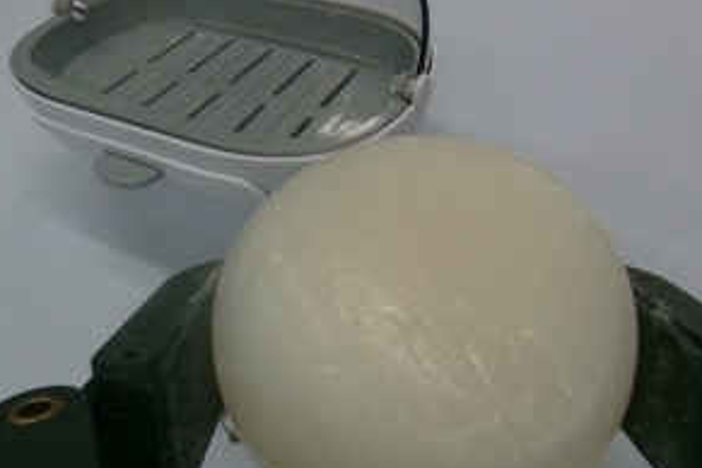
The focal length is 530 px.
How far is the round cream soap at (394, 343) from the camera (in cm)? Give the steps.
True size ~ 6.1 cm
Edges: (215, 343), (635, 343)
Apparent size = 635 - 215 = 420 px
Depth = focal length * true size / apparent size = 530 * 6.1 / 420 = 7.7 cm
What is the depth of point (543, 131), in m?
0.19
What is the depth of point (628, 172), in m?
0.18
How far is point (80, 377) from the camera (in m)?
0.16
